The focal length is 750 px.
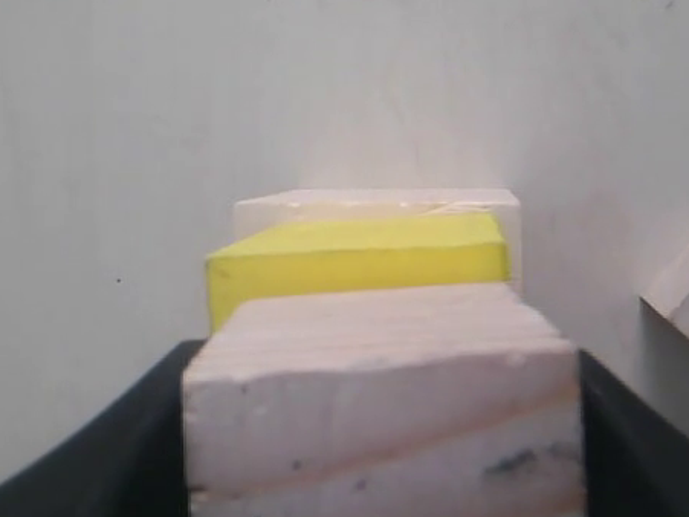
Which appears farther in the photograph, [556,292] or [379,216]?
[556,292]

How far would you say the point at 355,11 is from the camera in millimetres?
277

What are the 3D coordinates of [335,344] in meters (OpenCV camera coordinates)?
(-0.001, 0.011, 0.100)

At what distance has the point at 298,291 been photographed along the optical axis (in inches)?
5.88

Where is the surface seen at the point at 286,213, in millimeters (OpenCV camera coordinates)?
(-16, -13, 211)

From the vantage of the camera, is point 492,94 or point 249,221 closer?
point 249,221

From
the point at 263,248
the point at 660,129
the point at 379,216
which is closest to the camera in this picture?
the point at 263,248

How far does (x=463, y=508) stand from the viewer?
75 millimetres

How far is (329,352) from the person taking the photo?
0.096m

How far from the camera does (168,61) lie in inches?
11.48

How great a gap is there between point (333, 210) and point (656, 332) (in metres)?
0.138

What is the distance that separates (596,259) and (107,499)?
22.8 cm

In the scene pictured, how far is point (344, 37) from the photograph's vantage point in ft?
0.914

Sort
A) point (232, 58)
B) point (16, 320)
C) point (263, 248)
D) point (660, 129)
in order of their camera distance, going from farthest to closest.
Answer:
point (16, 320) → point (232, 58) → point (660, 129) → point (263, 248)

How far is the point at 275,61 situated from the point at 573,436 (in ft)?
0.729

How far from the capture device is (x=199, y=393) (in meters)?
0.091

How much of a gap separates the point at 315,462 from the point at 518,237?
13.0 centimetres

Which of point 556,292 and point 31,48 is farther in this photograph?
point 31,48

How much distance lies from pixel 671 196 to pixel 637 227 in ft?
0.052

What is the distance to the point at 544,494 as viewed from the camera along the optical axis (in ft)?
0.304

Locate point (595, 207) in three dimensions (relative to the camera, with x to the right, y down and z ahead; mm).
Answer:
(92, -19, 271)

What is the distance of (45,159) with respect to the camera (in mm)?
306

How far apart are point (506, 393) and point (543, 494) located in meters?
0.013
